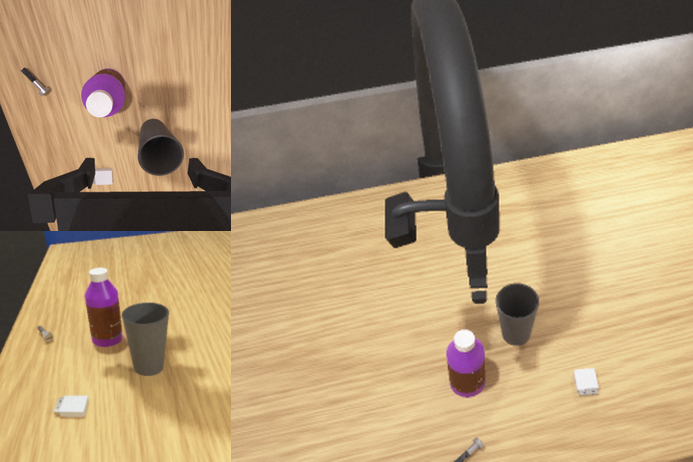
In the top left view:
[request] From this vantage point, how far off is the bolt at [35, 82]?
[reply] Its depth is about 349 millimeters.
[request] Depth of the plug at [103, 176] from the viewer?
[reply] It's about 407 millimeters away.
[request] Is the bottle at [104, 93] less than 100 millimeters away from where the picture was taken?
[reply] Nope.
[request] Depth reading at the cup at [158, 149]?
[reply] Around 354 millimeters.
[request] What's the camera depth reading for the point at [37, 163]?
[reply] Roughly 416 millimeters.
